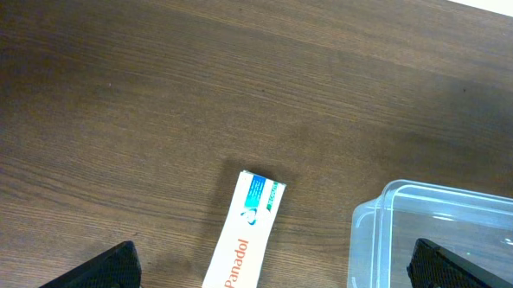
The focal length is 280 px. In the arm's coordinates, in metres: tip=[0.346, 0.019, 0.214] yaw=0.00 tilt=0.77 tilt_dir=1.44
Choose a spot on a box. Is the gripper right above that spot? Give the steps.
Box: at (231, 278)
Going straight down, the gripper lands at: (250, 248)
Error right in the picture: about -0.017 m
Error up in the picture: about -0.028 m
Picture right, in the arm's axes = (cos(yaw), sin(yaw)) = (cos(0.00), sin(0.00)) = (1.000, 0.000)
Picture up, in the arm's axes = (-sin(yaw), cos(yaw)) = (0.000, 1.000)
Move = error right * picture right + error up * picture up = -0.017 * (1.000, 0.000) + (-0.028) * (0.000, 1.000) = (-0.017, -0.028) m
Target = tip + move = (0.346, 0.019) + (-0.017, -0.028) = (0.329, -0.009) m
Distance to move = sqrt((-0.017)^2 + (-0.028)^2) = 0.033 m
Lined up (within 0.02 m)? 0.033 >= 0.02, so no
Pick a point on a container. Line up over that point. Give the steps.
Container: at (495, 229)
Going straight down, the gripper lands at: (250, 248)
Error right in the picture: about 0.311 m
Error up in the picture: about 0.025 m
Picture right, in the arm's axes = (cos(yaw), sin(yaw)) = (cos(0.00), sin(0.00)) = (1.000, 0.000)
Picture up, in the arm's axes = (-sin(yaw), cos(yaw)) = (0.000, 1.000)
Move = error right * picture right + error up * picture up = 0.311 * (1.000, 0.000) + 0.025 * (0.000, 1.000) = (0.311, 0.025) m
Target = tip + move = (0.346, 0.019) + (0.311, 0.025) = (0.657, 0.044) m
Distance to move = sqrt(0.311^2 + 0.025^2) = 0.312 m
Lined up before moving (within 0.02 m)? 0.312 >= 0.02, so no
